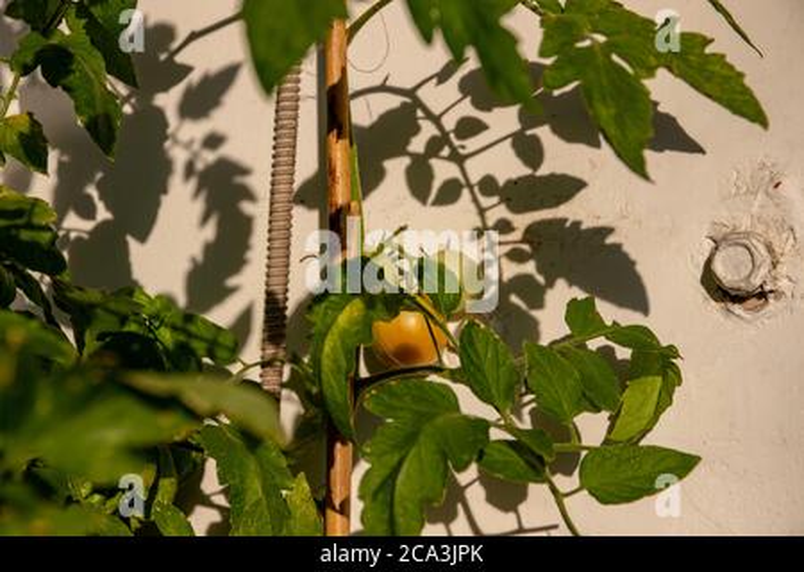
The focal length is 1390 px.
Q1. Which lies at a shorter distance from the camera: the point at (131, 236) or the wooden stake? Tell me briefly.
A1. The wooden stake sits closer.

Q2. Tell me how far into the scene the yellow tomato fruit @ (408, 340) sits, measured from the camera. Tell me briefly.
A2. About 39.4 in.

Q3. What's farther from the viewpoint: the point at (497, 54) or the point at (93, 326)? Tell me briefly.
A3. The point at (93, 326) sits farther back.

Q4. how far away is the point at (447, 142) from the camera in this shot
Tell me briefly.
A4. Approximately 42.6 in.

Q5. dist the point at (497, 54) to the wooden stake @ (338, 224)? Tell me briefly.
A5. Just about 15.1 in.

